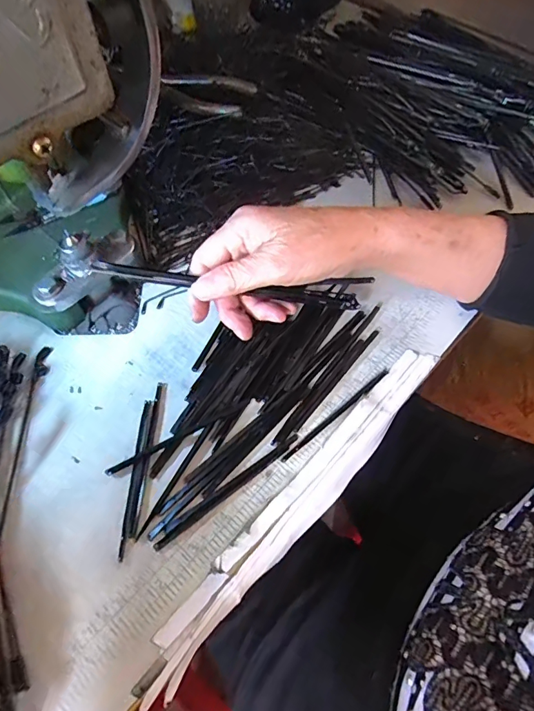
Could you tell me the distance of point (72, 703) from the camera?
22.7 cm

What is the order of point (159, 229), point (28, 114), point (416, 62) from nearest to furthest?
point (28, 114), point (159, 229), point (416, 62)

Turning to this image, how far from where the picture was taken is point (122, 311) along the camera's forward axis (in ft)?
1.10

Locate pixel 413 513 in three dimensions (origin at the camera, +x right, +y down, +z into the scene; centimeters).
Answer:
(16.1, 17.3, 48.7)

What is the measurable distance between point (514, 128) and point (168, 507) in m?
0.45

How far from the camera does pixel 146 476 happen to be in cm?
27.9

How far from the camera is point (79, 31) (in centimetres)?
19.1

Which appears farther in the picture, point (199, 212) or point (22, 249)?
point (199, 212)

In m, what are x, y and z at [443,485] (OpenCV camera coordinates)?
(0.191, 0.141, 0.482)

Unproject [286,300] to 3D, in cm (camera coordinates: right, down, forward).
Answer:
(1.4, -3.9, 31.6)

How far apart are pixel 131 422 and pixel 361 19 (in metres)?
0.49

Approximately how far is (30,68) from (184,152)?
8.12 inches

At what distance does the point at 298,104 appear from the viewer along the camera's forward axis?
1.383ft

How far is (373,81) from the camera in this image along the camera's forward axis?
1.383ft

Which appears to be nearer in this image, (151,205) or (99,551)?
(99,551)

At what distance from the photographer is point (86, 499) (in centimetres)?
27.4

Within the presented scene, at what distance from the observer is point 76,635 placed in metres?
0.24

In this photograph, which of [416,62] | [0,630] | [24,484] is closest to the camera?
[0,630]

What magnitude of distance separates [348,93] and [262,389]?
0.30 m

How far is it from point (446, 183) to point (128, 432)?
0.34 meters

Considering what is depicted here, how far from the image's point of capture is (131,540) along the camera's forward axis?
0.26 metres

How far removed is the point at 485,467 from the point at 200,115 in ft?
1.45
